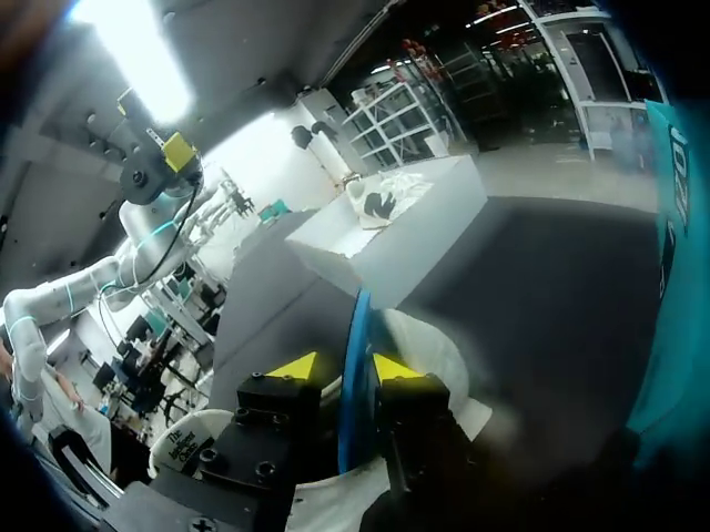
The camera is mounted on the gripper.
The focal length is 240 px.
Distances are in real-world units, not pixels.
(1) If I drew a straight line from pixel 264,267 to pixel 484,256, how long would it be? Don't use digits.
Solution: Eighty-seven centimetres.
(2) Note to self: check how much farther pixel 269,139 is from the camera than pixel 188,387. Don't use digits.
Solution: One hundred seventy-eight centimetres.
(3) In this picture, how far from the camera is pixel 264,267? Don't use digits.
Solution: Ninety-six centimetres.
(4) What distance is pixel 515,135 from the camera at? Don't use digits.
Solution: Two hundred fifty-three centimetres.
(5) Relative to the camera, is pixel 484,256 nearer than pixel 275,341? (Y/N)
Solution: Y.
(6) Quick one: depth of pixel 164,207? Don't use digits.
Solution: Thirty-three centimetres.
